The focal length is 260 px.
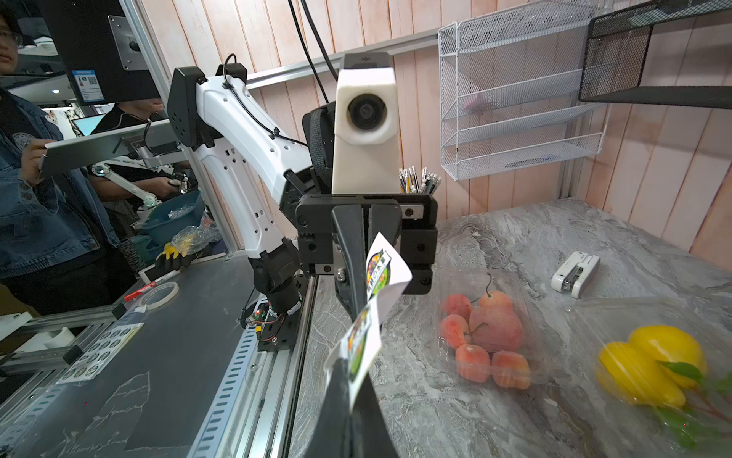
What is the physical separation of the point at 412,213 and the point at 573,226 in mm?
648

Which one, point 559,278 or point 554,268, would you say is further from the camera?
point 554,268

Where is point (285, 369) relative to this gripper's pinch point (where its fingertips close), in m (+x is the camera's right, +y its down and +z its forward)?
(-0.111, 0.175, 0.336)

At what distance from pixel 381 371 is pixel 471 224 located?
46.3 cm

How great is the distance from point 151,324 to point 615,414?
0.833 meters

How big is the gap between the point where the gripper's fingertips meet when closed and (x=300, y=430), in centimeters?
33.2

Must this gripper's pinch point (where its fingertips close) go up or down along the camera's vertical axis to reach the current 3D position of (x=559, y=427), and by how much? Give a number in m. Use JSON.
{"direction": "down", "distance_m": 0.165}

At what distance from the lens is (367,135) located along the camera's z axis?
159 millimetres

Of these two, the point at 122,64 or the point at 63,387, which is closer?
the point at 63,387

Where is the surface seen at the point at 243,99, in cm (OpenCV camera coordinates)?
(-14.7, -16.1, 34.9)

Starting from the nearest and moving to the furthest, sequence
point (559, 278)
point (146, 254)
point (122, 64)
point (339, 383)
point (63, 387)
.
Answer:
point (339, 383) < point (559, 278) < point (63, 387) < point (122, 64) < point (146, 254)

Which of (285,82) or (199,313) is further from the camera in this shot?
(285,82)

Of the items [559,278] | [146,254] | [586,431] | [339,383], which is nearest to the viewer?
[339,383]

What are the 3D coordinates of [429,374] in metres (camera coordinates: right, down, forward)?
(0.115, 0.203, 0.374)

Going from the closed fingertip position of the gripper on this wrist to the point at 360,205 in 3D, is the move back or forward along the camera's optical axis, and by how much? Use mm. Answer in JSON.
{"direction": "forward", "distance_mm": 71}

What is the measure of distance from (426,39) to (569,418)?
0.697 meters

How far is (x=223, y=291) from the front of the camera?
2.181 feet

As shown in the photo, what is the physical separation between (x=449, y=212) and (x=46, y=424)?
97.2 cm

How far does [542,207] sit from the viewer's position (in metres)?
0.691

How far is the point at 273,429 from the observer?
359mm

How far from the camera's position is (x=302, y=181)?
1.015 ft

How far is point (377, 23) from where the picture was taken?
2.046 ft

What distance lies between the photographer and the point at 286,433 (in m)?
0.351

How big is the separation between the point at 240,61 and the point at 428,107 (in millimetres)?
507

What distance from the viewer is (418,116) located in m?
0.713

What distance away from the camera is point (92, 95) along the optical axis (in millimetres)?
659

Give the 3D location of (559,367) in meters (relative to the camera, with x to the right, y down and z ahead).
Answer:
(0.283, 0.179, 0.347)
